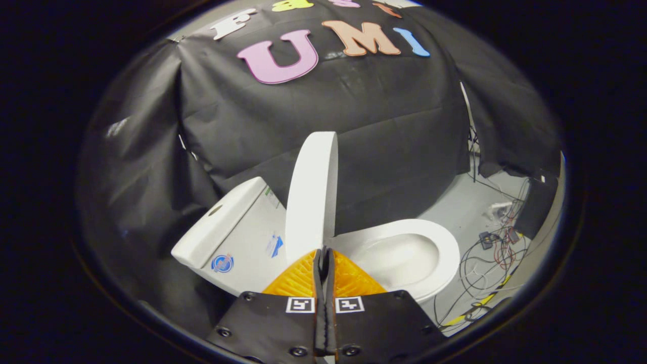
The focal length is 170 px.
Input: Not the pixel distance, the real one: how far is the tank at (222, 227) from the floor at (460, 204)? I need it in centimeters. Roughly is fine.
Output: 118 cm.
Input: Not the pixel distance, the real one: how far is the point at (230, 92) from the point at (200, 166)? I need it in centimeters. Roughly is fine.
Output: 36 cm.
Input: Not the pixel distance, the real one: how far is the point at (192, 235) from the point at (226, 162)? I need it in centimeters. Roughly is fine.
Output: 42 cm.
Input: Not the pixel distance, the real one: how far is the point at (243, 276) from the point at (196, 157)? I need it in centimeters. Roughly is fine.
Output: 54 cm.
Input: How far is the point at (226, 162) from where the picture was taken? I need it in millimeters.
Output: 566 mm.
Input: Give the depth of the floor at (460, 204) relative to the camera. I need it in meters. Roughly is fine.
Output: 0.80 m.
